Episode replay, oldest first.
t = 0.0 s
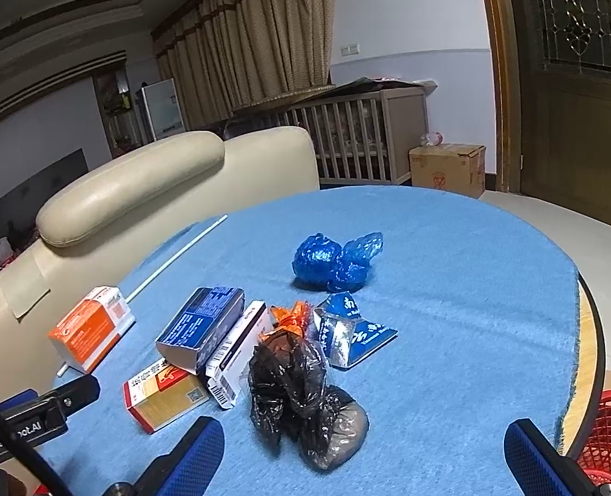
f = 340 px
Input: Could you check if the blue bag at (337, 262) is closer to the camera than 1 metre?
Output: Yes.
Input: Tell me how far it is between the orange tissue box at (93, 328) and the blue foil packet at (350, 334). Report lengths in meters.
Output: 0.389
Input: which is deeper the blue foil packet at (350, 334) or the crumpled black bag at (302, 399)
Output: blue foil packet
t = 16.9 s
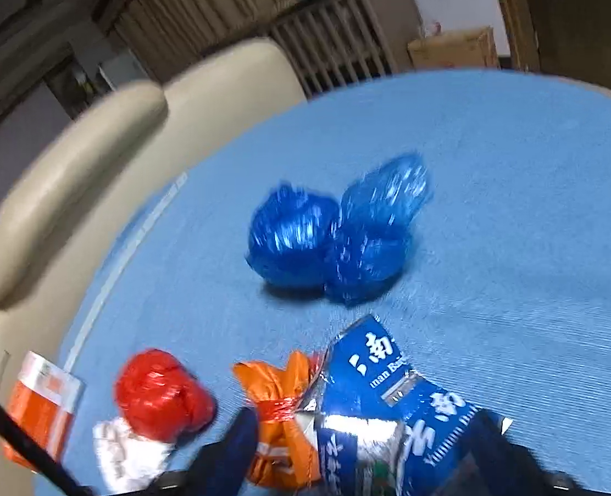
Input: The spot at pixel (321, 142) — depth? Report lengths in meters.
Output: 0.423
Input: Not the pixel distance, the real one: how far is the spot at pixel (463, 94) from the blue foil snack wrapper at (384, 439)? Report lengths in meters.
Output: 0.416
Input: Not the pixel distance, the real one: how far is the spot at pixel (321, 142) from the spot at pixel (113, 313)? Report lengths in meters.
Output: 0.351
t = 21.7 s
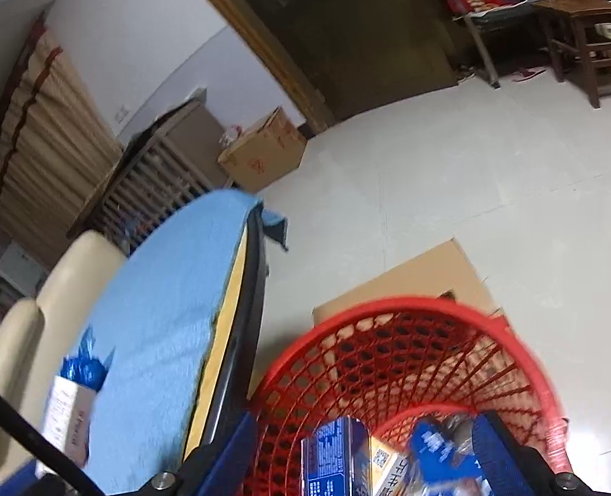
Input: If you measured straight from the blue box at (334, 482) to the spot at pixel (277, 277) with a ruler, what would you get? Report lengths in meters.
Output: 1.294
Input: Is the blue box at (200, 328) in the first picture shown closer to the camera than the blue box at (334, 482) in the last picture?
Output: No.
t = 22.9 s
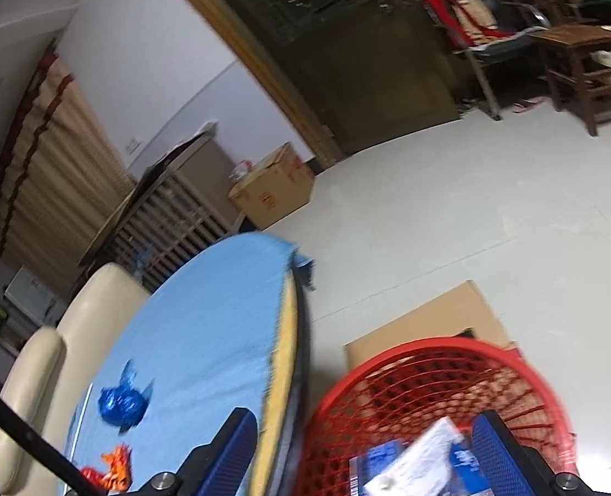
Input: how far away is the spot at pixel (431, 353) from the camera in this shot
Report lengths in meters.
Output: 0.284
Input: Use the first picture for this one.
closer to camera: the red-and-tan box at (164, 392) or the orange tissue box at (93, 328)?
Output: red-and-tan box
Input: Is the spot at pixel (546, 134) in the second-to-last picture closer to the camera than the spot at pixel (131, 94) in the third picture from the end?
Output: No.
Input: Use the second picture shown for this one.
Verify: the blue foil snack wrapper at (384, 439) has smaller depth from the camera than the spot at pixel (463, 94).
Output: Yes.
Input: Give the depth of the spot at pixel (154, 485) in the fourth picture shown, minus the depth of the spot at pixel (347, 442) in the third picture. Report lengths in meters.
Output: -0.162
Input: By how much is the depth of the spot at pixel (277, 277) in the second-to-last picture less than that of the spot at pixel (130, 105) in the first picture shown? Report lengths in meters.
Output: 2.567
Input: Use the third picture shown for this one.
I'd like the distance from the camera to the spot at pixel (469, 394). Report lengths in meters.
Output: 0.251
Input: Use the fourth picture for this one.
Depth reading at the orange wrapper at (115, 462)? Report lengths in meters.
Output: 0.359
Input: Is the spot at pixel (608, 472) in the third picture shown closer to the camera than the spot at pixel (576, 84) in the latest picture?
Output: Yes.
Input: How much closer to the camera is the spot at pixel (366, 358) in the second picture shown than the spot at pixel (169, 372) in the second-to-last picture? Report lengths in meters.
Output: 0.154
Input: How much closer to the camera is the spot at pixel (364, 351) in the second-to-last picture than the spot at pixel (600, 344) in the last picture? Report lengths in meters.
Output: 0.294
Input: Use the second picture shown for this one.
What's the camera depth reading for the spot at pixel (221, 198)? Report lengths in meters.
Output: 0.447
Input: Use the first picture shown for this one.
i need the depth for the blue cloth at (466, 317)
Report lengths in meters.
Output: 0.342
